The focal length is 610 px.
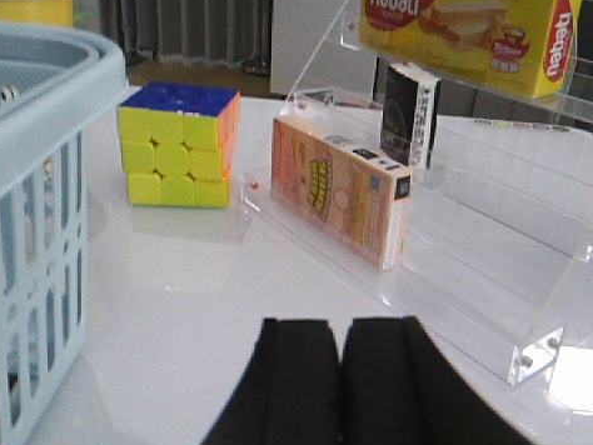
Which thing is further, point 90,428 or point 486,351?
point 486,351

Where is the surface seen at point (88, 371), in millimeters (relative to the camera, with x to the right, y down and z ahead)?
(-123, 88, 378)

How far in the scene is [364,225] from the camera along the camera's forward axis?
489 millimetres

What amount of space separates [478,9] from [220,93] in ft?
0.823

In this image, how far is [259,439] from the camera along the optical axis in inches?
3.25

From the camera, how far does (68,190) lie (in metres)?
0.309

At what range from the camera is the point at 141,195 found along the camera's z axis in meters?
0.566

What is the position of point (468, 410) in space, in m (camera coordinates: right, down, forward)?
(0.023, 0.026, 0.084)

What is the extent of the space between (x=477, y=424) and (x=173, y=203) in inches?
20.07

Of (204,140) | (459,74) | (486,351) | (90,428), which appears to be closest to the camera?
(90,428)

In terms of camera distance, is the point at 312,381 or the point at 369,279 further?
the point at 369,279

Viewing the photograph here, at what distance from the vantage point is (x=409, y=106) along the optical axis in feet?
1.549

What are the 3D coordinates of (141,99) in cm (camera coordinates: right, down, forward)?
(-13.7, -11.0, 55.3)

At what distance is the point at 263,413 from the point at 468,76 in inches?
17.54

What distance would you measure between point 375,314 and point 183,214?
212 mm

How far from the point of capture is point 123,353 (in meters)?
0.395

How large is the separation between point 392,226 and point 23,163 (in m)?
0.306

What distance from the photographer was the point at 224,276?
0.476m

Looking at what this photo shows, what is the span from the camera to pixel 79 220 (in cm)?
33.5

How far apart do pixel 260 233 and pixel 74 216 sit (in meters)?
0.229

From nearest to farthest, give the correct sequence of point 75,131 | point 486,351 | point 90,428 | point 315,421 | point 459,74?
point 315,421
point 75,131
point 90,428
point 486,351
point 459,74

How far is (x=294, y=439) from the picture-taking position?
8.3cm

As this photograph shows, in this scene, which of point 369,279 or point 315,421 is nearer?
point 315,421
